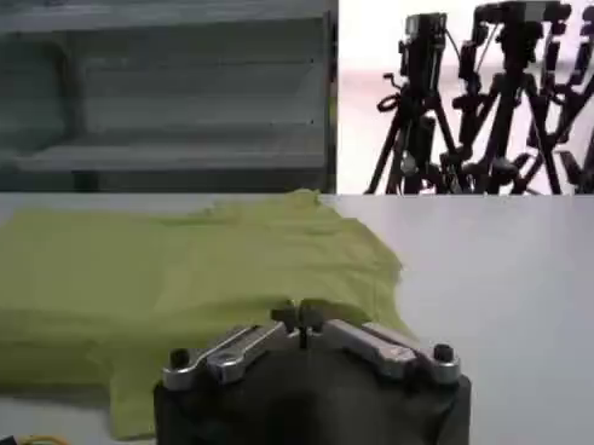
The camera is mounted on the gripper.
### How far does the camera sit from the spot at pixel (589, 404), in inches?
10.1 inches.

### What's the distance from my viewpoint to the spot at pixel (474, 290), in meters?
0.370 meters.

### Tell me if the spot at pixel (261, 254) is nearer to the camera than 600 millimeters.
Yes.

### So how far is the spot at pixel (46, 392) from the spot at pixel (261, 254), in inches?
8.9 inches.

